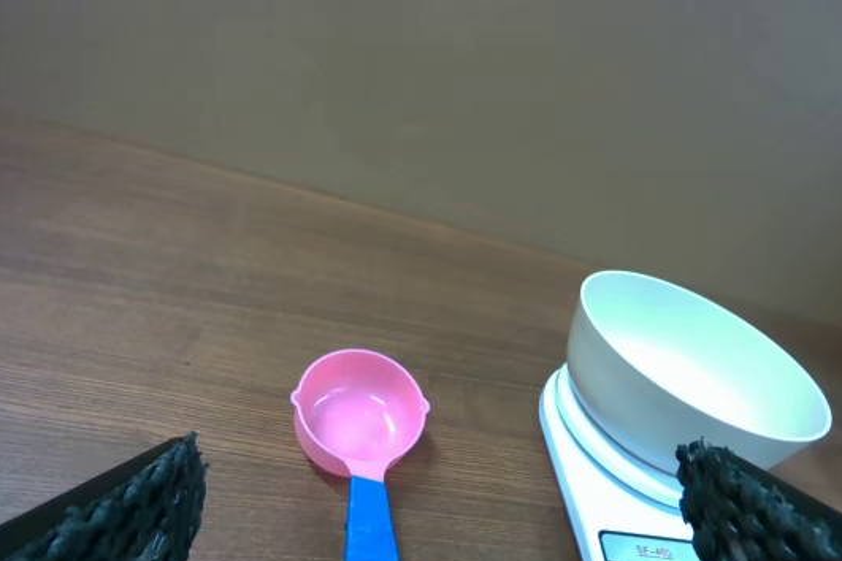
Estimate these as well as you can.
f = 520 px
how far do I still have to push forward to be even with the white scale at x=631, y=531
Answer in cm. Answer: 12.7
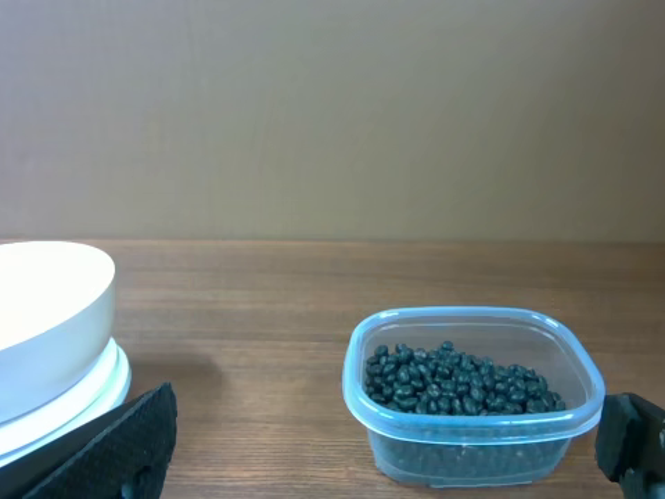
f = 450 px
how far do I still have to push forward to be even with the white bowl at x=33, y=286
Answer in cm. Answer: 24.4
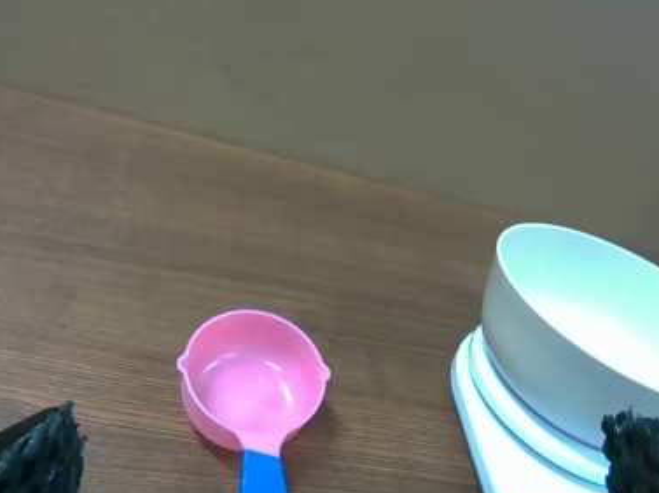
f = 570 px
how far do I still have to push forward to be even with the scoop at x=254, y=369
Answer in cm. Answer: 18.9
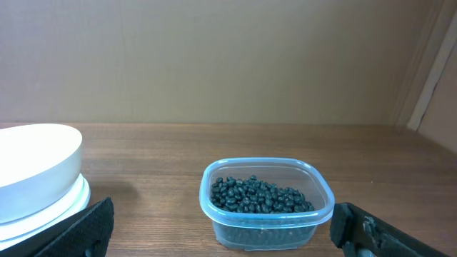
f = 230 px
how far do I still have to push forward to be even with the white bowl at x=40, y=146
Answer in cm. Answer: 24.4
